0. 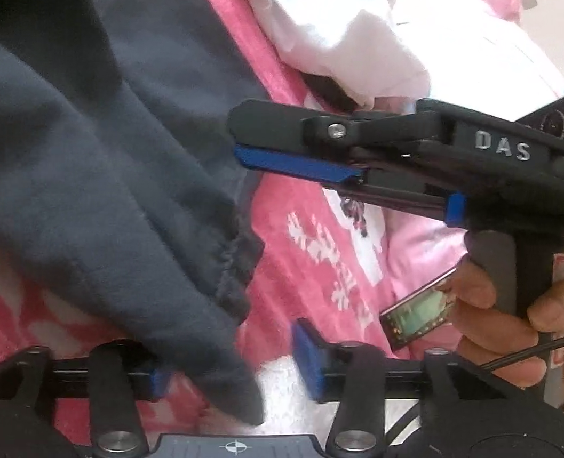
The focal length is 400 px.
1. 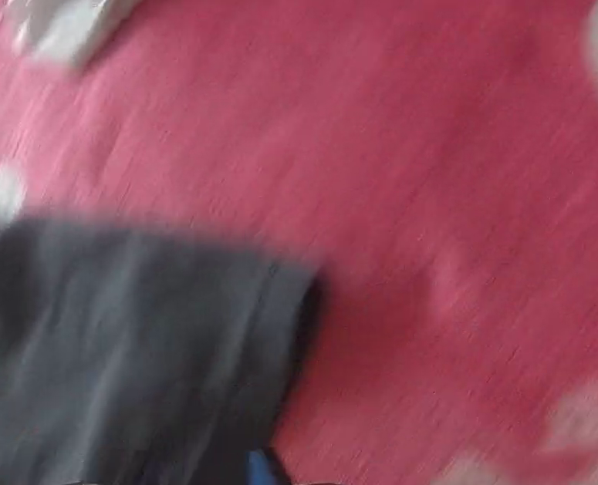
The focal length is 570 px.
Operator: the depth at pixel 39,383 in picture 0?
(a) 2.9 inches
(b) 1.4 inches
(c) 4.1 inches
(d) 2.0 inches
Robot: (a) 2.9 inches
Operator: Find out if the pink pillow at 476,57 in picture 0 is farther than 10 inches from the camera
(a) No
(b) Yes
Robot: (b) Yes
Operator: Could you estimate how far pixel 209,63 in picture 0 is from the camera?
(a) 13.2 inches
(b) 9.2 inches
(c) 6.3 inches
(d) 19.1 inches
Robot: (b) 9.2 inches
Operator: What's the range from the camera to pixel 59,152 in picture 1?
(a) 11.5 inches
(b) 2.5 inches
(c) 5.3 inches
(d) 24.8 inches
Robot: (a) 11.5 inches
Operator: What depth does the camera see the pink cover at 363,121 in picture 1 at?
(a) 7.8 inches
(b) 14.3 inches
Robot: (a) 7.8 inches
